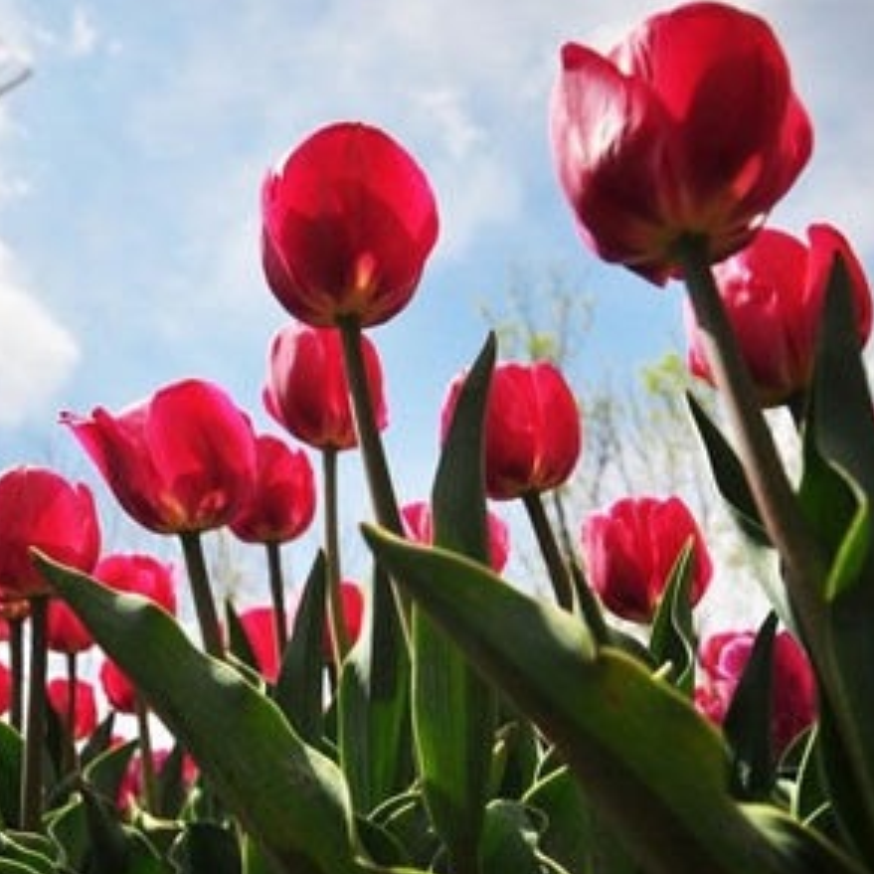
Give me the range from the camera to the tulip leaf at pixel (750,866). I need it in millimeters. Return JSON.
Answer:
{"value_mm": 266}
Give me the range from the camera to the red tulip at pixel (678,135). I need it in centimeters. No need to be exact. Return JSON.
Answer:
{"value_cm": 33}
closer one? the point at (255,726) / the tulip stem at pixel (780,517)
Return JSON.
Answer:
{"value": "tulip stem at pixel (780,517)"}
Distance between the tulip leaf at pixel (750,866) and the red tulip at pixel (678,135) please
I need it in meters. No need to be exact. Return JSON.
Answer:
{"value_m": 0.19}
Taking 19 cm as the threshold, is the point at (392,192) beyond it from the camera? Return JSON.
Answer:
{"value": true}
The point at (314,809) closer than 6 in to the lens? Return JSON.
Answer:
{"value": false}
